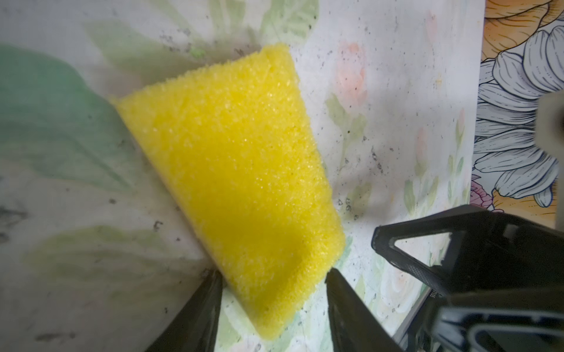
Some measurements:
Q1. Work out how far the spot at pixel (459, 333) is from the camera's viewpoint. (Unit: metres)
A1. 0.079

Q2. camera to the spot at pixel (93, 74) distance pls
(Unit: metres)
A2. 0.065

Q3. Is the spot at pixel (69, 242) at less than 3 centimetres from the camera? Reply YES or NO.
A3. NO.

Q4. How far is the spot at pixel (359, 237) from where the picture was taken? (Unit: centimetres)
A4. 17.4

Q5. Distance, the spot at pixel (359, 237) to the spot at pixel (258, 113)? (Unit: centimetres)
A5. 14.4

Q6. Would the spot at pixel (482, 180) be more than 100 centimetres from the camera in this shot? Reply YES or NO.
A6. NO.

